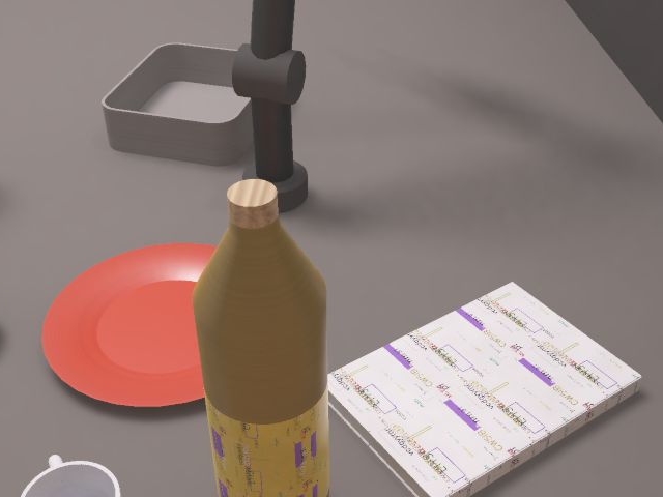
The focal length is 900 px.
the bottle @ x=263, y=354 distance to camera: 0.56 m.
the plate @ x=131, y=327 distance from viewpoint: 0.90 m.
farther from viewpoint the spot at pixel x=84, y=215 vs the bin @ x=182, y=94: The bin @ x=182, y=94.
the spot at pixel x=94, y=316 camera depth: 0.91 m.
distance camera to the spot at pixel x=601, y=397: 0.80 m.
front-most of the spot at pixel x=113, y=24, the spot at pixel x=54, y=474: The spot at pixel x=54, y=474.
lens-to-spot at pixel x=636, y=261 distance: 0.98 m.
